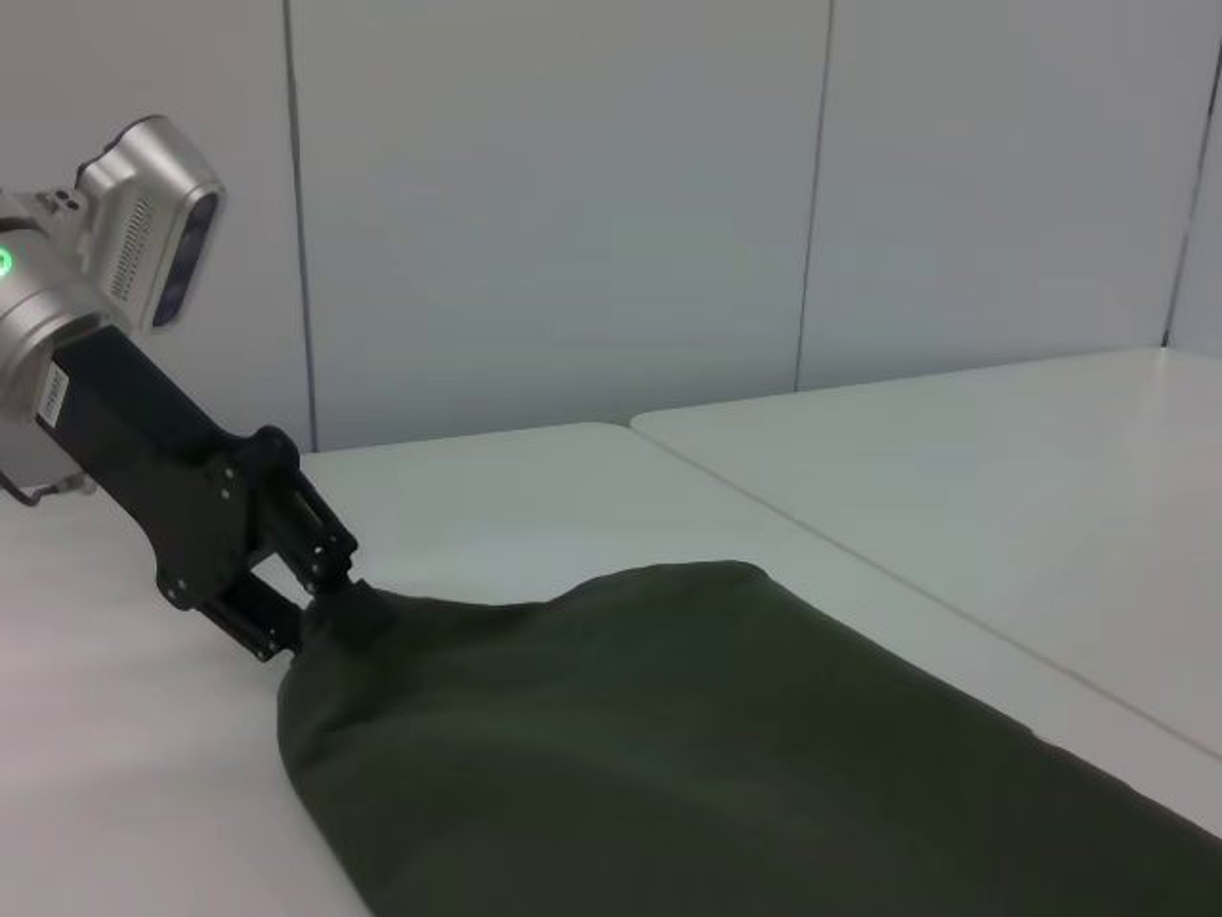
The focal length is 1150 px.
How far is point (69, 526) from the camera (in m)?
0.61
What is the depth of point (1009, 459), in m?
0.78
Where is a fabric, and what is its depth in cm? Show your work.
Location: (663, 740)
Edges: (281, 740), (1037, 740)
Size in pixels = 1037 - 281 = 756 px
True size ≈ 28.6 cm
Depth = focal length × true size / size in pixels = 1150 × 28.6 / 756 = 43.5 cm
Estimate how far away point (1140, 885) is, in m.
0.38
